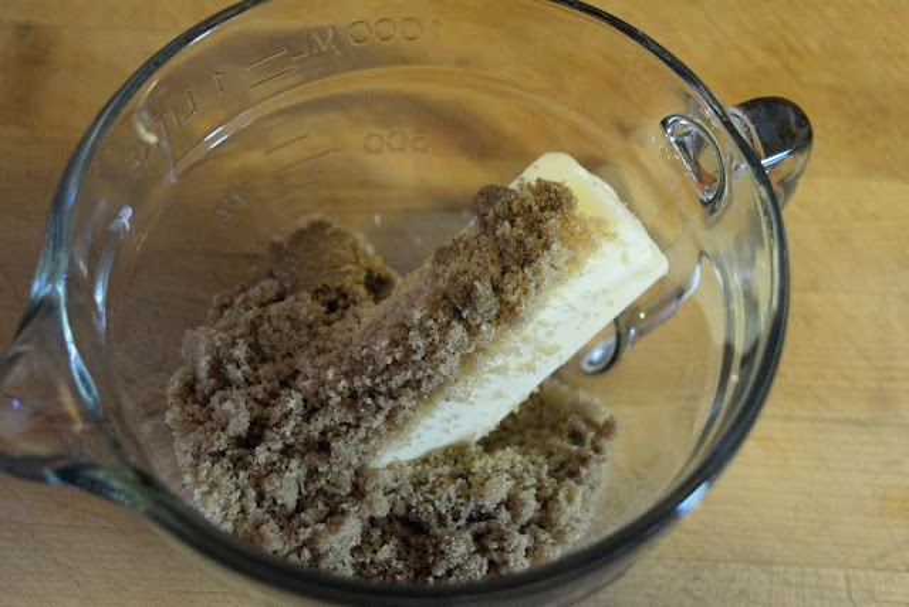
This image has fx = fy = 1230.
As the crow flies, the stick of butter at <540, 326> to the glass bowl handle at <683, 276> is 61mm.
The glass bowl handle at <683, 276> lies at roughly 341mm from the camera.
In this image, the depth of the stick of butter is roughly 300mm.
